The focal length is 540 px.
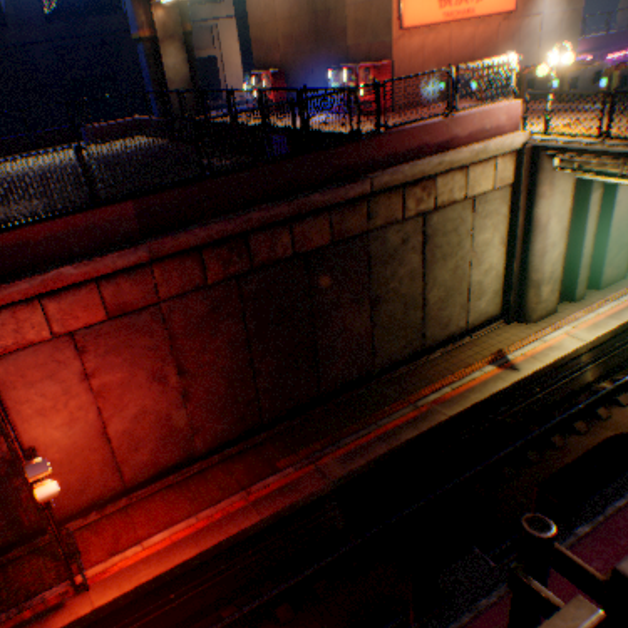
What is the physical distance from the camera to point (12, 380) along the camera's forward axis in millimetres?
10605

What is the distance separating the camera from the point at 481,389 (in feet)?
53.1

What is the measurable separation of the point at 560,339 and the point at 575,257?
3301 mm

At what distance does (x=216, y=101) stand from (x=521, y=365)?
37231 millimetres

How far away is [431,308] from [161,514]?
10124 mm

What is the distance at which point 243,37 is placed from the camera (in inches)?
1967

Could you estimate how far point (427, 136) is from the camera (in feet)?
49.8

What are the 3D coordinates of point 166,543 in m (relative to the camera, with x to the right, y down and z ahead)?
(-3.40, 5.29, 11.77)

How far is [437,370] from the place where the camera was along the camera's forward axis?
1720cm

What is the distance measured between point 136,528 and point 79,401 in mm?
3402

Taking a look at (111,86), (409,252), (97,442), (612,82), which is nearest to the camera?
(97,442)

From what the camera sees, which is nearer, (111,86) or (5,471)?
(5,471)

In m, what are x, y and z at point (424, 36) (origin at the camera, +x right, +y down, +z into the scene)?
(4.55, -11.68, 23.90)

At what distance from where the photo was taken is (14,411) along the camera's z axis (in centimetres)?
1082

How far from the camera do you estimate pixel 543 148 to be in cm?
1678

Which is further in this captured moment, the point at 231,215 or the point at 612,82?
the point at 612,82

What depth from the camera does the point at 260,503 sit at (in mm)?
12704

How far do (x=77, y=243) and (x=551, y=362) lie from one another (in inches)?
555

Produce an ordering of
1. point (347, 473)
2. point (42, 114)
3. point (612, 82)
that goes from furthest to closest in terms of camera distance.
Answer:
1. point (42, 114)
2. point (612, 82)
3. point (347, 473)

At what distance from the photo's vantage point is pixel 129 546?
1177 cm

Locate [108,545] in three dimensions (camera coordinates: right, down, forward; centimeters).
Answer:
(-482, 542, 1184)

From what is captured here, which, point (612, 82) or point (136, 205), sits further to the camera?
point (612, 82)

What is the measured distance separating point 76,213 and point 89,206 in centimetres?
45
